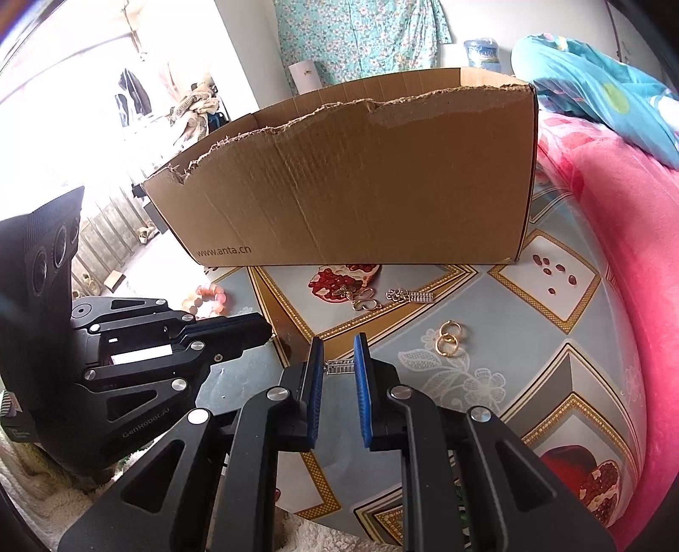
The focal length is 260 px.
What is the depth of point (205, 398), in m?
0.145
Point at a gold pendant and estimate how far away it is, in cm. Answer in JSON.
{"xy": [365, 299], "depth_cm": 16.6}
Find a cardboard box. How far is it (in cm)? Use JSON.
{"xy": [361, 191], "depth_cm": 14.2}
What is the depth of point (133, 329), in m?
0.109
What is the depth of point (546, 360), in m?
0.098
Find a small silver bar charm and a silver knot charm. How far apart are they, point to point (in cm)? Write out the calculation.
Small silver bar charm: at (340, 366), depth ≈ 14.0 cm
Silver knot charm: at (410, 296), depth ≈ 15.5 cm
Offset in the image plane ≈ 5.7 cm
Depth offset = 15.5 - 14.0 = 1.5 cm
Distance = √(offset in the image plane² + depth offset²) = √(5.7² + 1.5²) = 5.9 cm
